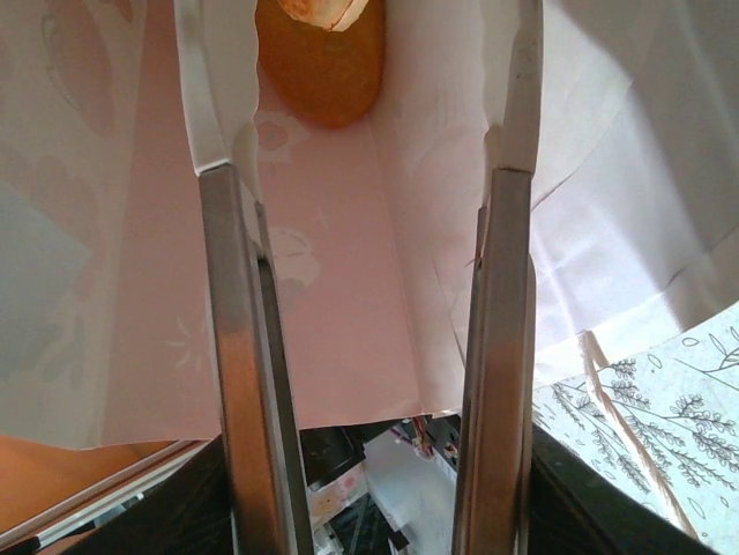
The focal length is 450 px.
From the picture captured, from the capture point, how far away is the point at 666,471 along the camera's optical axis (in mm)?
210

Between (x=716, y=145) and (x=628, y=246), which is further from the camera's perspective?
(x=628, y=246)

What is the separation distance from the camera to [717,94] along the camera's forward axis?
13.2 cm

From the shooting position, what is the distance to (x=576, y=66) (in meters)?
0.166

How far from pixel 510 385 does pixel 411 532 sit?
2.657 feet

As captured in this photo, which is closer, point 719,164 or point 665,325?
point 719,164

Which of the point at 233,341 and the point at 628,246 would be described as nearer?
the point at 233,341

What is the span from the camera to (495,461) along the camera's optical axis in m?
0.076

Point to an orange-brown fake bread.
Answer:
(325, 64)

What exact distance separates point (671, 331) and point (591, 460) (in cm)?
11.5

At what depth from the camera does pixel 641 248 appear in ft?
0.571

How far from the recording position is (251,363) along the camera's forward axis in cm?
8.0

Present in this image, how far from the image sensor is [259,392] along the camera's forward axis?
79mm

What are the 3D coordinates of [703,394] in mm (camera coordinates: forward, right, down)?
(176, 132, 45)

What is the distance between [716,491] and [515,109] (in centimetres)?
20.1

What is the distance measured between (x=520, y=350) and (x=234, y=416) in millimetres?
51

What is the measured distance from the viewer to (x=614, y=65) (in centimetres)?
15.4

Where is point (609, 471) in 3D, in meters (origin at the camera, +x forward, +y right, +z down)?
(0.247, 0.132, 0.105)
